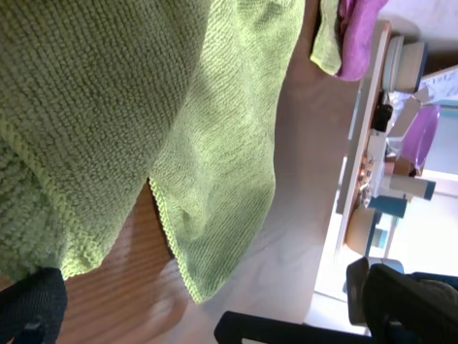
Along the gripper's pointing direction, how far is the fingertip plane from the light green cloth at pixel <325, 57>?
12.6 in
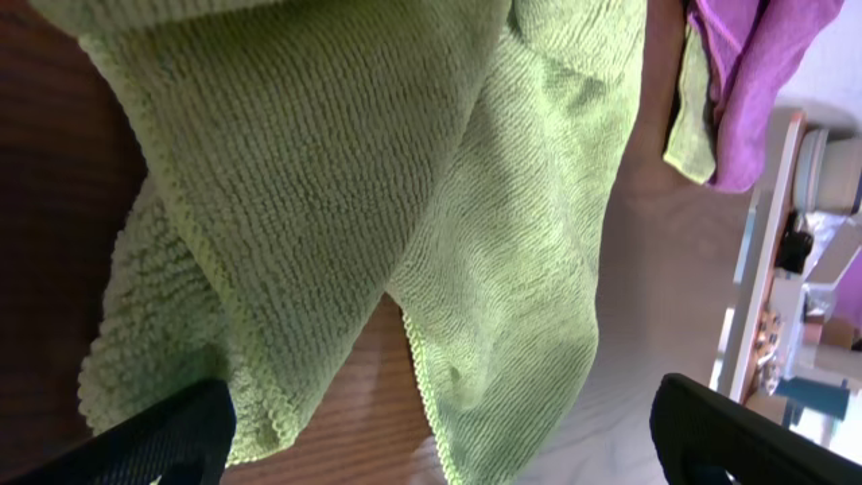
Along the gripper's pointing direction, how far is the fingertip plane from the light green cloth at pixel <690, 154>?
10.8 in
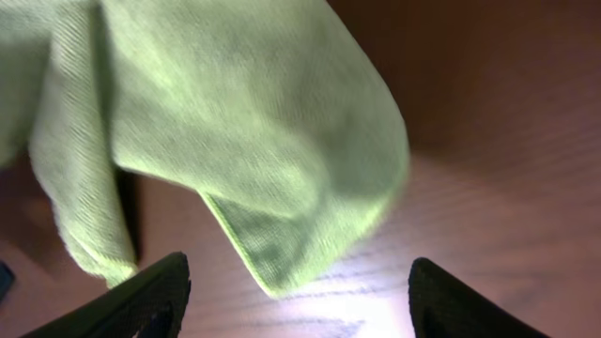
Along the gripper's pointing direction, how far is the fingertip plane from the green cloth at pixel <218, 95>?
3.3 in
